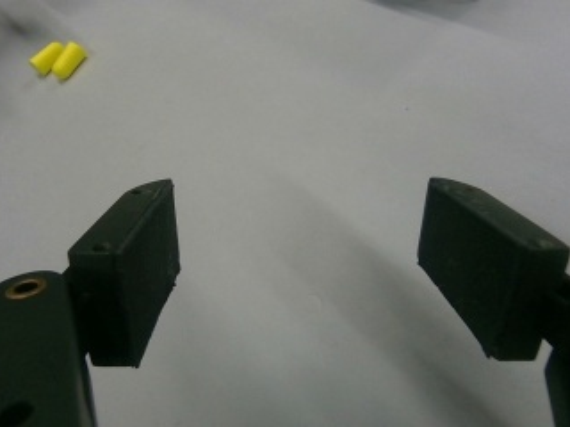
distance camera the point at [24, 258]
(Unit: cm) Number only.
18
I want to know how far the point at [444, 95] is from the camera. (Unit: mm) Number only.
162
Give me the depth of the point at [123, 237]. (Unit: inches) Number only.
3
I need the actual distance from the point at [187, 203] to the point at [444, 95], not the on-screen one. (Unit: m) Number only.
0.12
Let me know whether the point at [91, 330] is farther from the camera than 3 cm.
Yes.
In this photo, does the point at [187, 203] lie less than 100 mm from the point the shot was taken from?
No.
